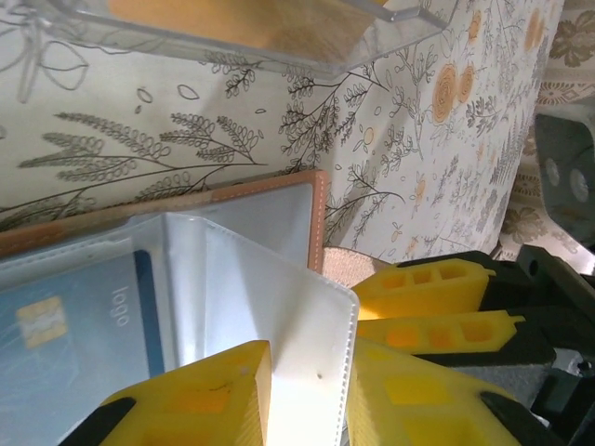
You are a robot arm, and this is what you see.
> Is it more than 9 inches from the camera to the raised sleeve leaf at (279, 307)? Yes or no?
No.
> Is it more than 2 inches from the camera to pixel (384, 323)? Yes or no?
Yes.
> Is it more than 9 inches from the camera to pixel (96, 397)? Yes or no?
No.
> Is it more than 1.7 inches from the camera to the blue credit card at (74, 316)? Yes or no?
Yes.
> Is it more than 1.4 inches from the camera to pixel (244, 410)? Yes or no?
Yes.
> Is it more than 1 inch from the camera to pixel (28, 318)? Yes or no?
Yes.
